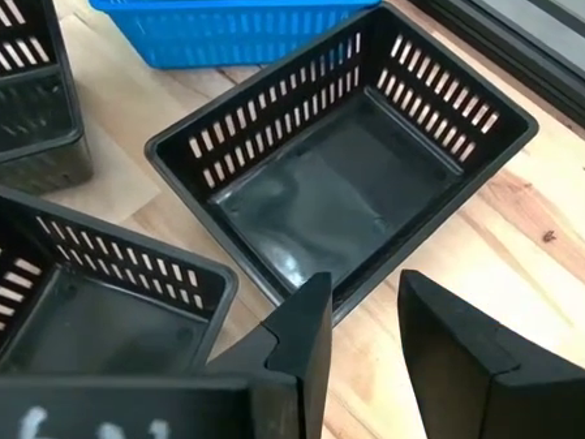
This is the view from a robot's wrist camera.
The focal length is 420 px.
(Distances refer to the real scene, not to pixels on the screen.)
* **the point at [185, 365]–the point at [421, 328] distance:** 159 mm.
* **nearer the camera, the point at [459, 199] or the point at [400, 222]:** The point at [459, 199].
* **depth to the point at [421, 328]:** 83 mm.
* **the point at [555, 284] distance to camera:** 234 mm.
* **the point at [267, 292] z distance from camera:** 173 mm.
